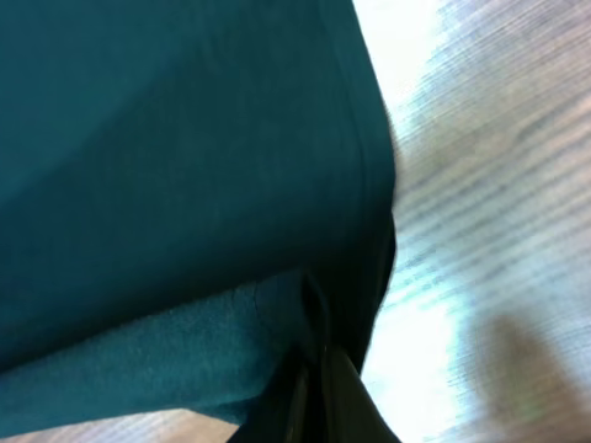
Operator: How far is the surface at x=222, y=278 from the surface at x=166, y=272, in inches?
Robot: 1.4in
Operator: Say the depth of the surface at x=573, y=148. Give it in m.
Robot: 0.197m
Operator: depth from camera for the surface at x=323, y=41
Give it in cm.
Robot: 21.3cm
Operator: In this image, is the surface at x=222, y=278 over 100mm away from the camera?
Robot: Yep
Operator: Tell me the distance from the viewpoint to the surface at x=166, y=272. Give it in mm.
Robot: 260mm
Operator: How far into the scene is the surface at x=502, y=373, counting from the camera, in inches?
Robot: 9.6in
